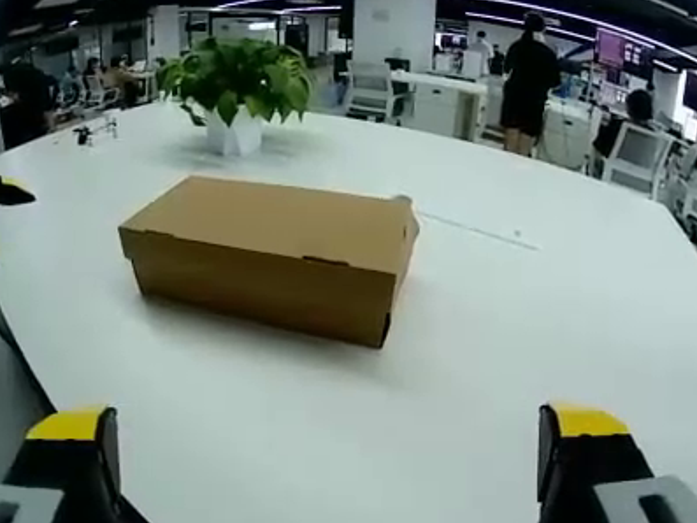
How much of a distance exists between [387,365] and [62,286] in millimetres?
426

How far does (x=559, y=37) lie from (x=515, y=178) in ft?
20.489

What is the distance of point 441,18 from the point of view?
211.29 inches

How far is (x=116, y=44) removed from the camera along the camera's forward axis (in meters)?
4.776

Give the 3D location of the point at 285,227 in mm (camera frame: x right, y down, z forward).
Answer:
(-62, -34, 358)

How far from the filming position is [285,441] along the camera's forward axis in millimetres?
261

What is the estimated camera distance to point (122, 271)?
42.8 cm

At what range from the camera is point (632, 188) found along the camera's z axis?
6.697ft

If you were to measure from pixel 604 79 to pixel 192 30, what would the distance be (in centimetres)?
624.0

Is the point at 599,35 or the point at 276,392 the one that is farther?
the point at 599,35

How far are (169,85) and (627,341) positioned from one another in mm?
976

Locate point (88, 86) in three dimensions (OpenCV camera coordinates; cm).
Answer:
(-402.1, -272.2, 423.9)

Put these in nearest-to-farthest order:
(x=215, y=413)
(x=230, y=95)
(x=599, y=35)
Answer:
(x=215, y=413), (x=230, y=95), (x=599, y=35)

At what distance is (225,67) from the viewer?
68.3 centimetres

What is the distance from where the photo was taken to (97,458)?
0.066 m

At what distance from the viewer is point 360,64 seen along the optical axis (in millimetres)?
3220

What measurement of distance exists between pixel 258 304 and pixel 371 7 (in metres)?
5.979

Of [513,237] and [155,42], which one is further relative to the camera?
[155,42]

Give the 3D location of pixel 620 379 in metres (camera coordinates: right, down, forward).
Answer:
(0.300, 0.131, 0.309)

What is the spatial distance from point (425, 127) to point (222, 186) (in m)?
3.047

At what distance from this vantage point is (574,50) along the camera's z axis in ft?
15.368

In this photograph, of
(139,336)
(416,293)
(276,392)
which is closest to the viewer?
(276,392)

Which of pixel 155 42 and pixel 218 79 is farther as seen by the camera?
pixel 155 42
